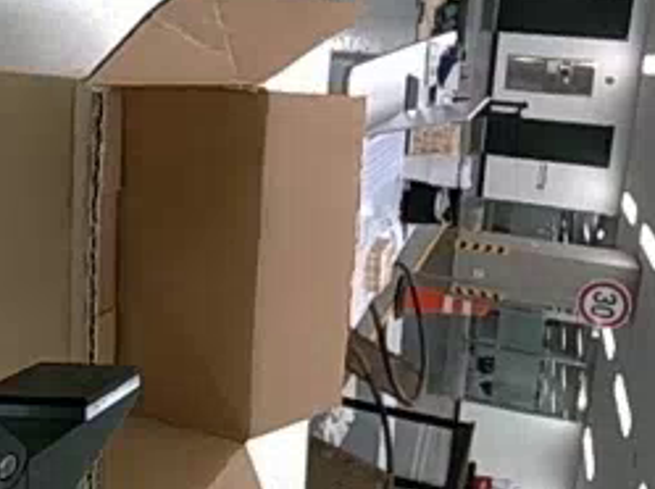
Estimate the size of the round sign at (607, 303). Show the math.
Physical size ≈ 44.2 cm
Opposite edges: (580, 303), (632, 303)
Size in the image = 632 − 580 = 52 px
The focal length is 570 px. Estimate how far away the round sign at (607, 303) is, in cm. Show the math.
Distance = focal length × physical size / size in the image = 570 × 44.2 / 52 = 484.5 cm
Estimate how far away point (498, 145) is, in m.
11.13
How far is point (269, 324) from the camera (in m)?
0.35
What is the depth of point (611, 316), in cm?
494.4
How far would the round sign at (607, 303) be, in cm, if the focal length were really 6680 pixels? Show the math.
Distance = focal length × physical size / size in the image = 6680 × 44.2 / 52 = 5678.0 cm
